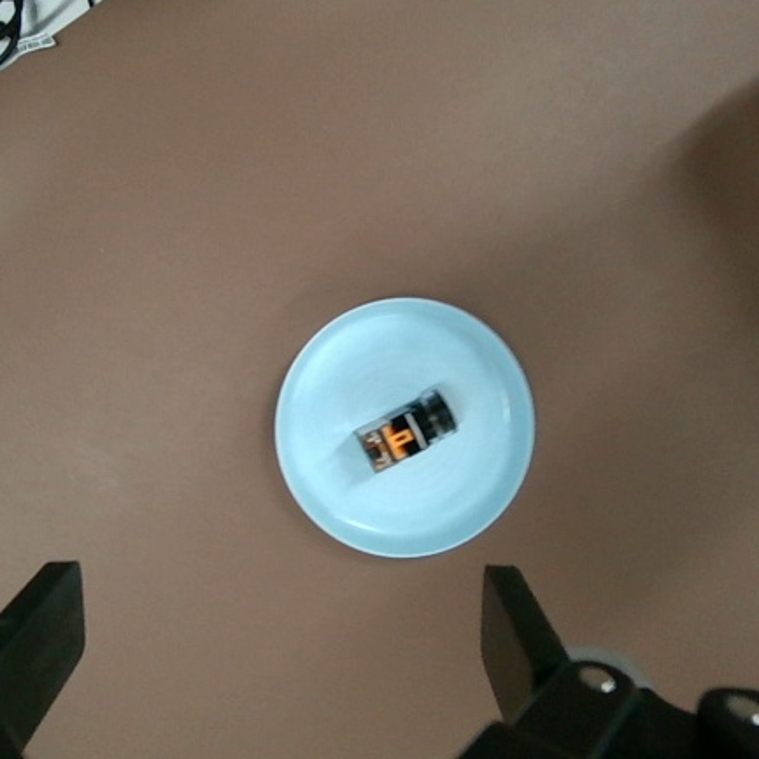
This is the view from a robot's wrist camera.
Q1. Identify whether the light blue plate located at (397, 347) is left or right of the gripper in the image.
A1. The answer is right.

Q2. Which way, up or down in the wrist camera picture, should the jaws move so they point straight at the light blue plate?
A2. Should be up.

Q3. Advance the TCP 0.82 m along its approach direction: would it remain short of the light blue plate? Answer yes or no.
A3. no

